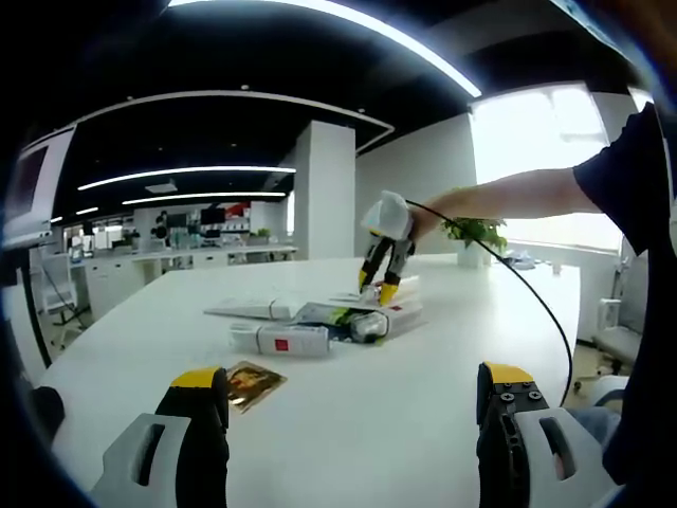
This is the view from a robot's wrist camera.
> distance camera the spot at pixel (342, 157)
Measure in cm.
approximately 293.2cm
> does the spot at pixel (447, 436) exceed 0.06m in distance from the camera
yes
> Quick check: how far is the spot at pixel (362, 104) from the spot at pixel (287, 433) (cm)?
approximately 328.7cm
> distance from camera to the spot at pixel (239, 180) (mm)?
approximately 4866mm
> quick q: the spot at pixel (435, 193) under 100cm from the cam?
no
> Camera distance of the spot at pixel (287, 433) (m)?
approximately 0.124m
